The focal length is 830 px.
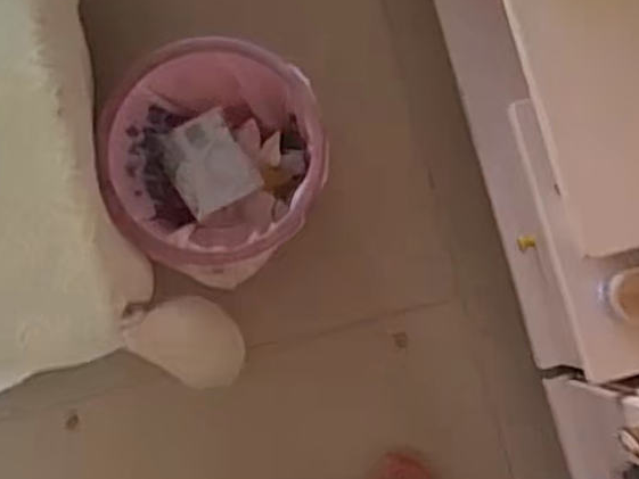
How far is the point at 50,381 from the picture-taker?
1.18 meters

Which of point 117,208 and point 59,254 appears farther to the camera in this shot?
point 117,208

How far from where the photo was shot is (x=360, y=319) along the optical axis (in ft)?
4.29

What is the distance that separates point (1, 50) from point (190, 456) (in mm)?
724

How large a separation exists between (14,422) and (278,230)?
1.707ft

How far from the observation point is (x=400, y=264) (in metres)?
1.29

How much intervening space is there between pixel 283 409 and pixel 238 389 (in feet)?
0.25

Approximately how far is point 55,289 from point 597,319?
1.684 feet

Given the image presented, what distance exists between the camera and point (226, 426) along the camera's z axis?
129.6 cm

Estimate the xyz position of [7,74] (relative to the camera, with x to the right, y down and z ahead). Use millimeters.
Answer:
(-276, -147, 758)

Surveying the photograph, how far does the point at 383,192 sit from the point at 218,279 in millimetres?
385

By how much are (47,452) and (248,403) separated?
29.3 centimetres

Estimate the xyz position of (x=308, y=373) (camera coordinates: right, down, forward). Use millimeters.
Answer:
(-15, 211, 1314)

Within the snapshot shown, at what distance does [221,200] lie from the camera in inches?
38.61

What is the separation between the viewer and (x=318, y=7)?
1.26 m

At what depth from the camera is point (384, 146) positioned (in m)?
1.29

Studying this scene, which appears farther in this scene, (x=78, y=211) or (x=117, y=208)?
(x=117, y=208)

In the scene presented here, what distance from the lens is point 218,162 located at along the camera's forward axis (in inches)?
38.65

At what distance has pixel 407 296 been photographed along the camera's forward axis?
1292 millimetres

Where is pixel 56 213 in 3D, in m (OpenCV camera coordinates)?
(-0.232, -0.024, 0.759)
